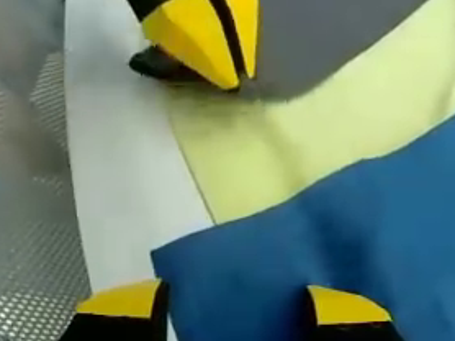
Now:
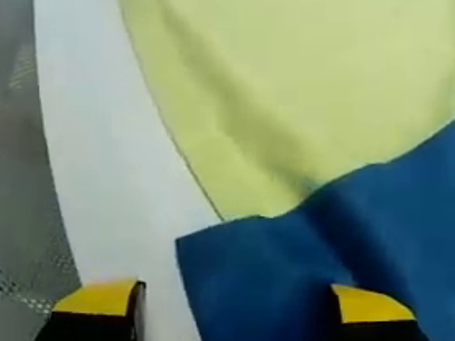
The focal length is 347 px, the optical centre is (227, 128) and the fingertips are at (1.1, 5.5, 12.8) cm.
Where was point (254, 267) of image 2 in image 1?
[237, 268]
